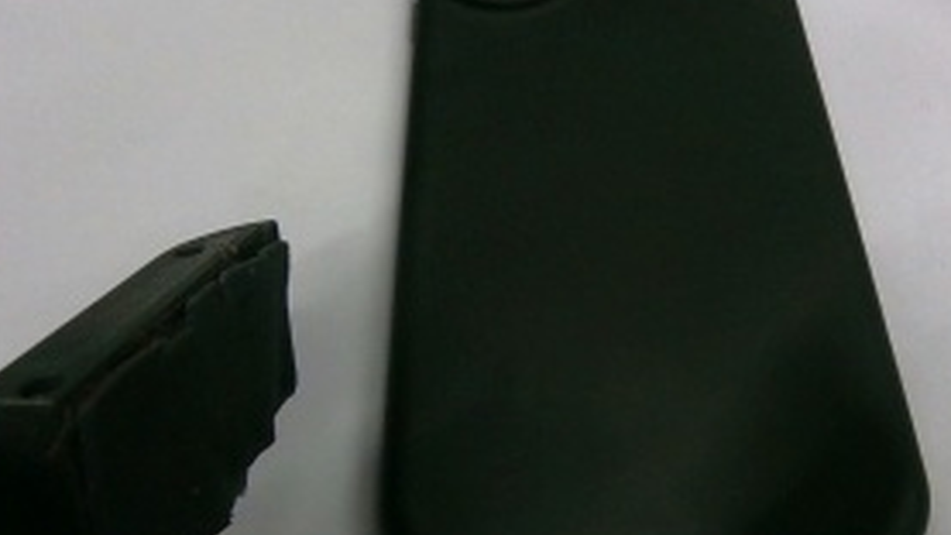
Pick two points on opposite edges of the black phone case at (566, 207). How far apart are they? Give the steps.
Actual span ≈ 7.4 cm
Edge pixels: (403, 207), (849, 207)
Span in the image = 849 - 403 = 446 px
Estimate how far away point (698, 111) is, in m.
0.13
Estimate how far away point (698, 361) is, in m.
0.11
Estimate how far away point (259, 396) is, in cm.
8.1
